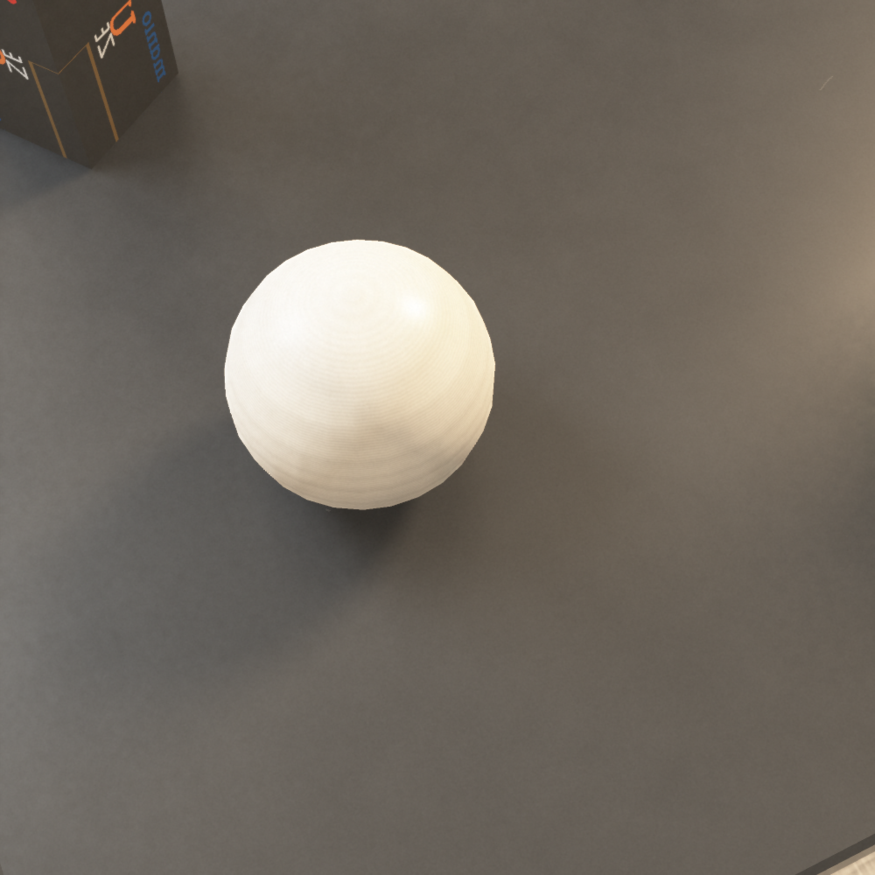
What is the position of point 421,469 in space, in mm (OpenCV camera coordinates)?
(-4, 7, 295)

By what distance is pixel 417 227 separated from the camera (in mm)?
380

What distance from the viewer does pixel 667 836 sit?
0.291 meters

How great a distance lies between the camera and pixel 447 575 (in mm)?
323

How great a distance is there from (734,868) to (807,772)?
2.9cm

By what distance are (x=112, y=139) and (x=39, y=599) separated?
15.3 centimetres

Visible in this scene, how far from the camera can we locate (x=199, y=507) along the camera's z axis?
0.333 meters

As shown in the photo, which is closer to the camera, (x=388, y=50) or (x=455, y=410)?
(x=455, y=410)

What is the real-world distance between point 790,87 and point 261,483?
0.712 feet

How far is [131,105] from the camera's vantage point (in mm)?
396

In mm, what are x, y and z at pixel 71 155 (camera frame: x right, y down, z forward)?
(-113, -87, 390)

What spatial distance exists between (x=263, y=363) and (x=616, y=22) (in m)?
0.209

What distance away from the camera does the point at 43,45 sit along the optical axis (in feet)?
1.144

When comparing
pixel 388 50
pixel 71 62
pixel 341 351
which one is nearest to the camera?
pixel 341 351

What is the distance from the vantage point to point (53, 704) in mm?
306

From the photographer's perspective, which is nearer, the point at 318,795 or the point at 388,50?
the point at 318,795

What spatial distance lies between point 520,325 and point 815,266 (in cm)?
9.0

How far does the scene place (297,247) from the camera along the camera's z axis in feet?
1.236

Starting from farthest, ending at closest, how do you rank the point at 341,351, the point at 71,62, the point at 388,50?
the point at 388,50
the point at 71,62
the point at 341,351

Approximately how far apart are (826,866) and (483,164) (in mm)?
224

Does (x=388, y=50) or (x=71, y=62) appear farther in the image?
(x=388, y=50)

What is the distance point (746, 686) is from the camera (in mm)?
308

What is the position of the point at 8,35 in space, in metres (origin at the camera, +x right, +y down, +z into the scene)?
(-0.120, -0.113, 0.354)
